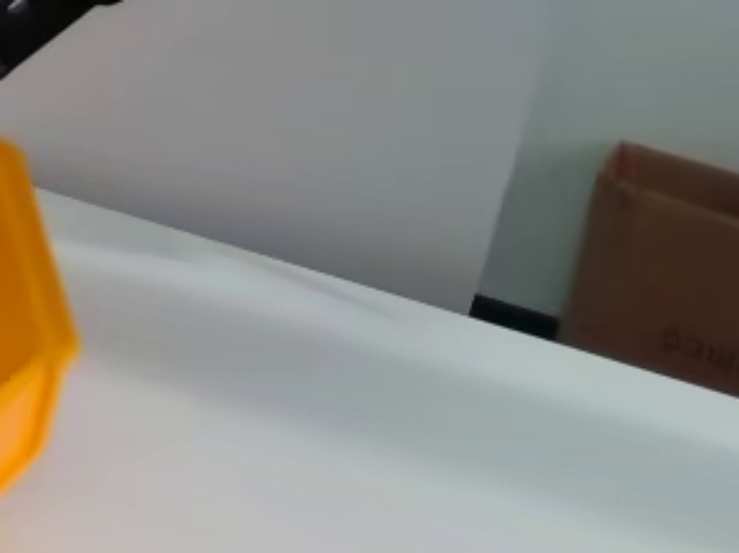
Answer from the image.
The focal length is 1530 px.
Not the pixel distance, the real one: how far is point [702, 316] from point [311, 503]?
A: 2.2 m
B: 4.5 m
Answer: A
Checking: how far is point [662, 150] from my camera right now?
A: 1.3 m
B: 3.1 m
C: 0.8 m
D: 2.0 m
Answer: B
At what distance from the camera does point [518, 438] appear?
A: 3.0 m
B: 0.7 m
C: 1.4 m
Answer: B
